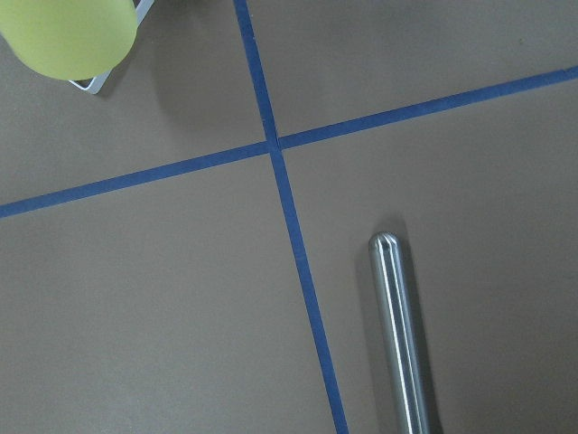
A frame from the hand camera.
If I drew a straight line from the spot at (451, 210) to the spot at (204, 215), how long would it be, in mm?
Answer:
196 millimeters
Estimate the distance from the camera to the spot at (45, 138). Use mm.
Answer:
333 millimeters
I'd like the distance from the camera to the spot at (181, 411). Use mm.
Answer:
346 millimeters
How far from the camera would you say the spot at (402, 119) is, in mm?
Answer:
328 millimeters
